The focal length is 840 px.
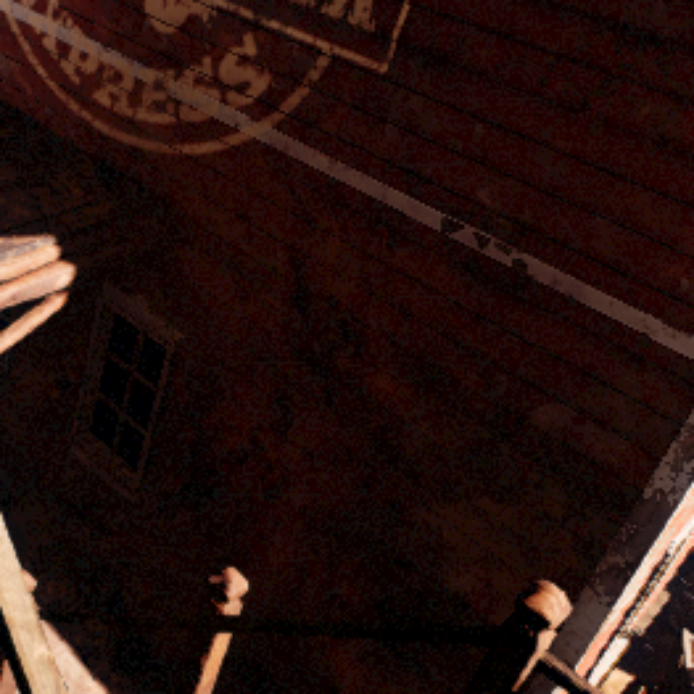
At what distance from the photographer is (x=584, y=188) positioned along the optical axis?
15.0 ft

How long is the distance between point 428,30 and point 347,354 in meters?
2.01

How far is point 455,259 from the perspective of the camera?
16.5 ft

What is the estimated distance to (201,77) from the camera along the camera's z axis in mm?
5957

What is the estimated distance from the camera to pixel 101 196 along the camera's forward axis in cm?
618

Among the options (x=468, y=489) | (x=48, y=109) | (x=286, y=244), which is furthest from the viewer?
(x=48, y=109)

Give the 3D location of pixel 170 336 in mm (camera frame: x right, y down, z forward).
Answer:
(-1411, -71, 6521)

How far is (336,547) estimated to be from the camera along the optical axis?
594 cm

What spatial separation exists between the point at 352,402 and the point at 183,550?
2.31 metres

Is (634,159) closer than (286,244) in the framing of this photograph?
Yes

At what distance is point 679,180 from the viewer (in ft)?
14.1

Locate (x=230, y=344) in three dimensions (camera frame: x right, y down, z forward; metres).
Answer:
(-0.89, -0.01, 6.21)

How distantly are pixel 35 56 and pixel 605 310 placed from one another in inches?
201

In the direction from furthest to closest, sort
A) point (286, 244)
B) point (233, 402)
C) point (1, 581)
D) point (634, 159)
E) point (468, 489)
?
point (233, 402) > point (286, 244) > point (468, 489) > point (634, 159) > point (1, 581)

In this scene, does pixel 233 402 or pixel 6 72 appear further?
pixel 6 72

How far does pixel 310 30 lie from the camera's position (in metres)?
5.37

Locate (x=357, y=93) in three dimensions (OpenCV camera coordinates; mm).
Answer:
(36, -1530, 5245)

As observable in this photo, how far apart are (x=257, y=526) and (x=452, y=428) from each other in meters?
1.94

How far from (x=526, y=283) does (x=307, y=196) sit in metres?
1.60

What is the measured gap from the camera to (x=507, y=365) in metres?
4.96

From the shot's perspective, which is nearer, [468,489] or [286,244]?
[468,489]

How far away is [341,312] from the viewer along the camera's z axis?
18.3ft

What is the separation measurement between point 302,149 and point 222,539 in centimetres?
310
